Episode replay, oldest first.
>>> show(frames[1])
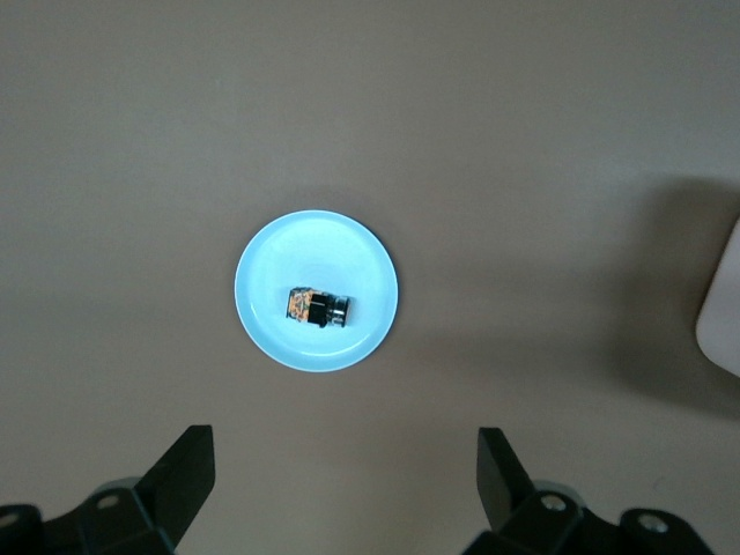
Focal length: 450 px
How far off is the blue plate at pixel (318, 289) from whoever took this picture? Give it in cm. 52.1cm
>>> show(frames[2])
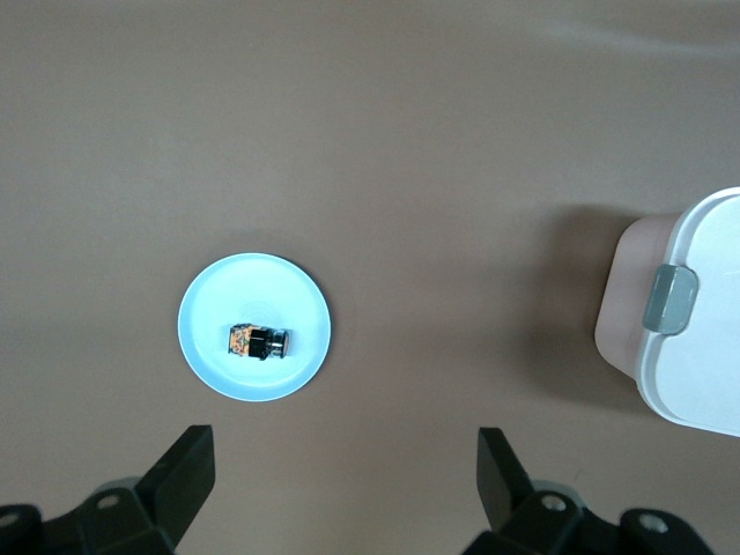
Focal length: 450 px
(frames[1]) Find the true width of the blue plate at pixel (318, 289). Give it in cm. 18.9cm
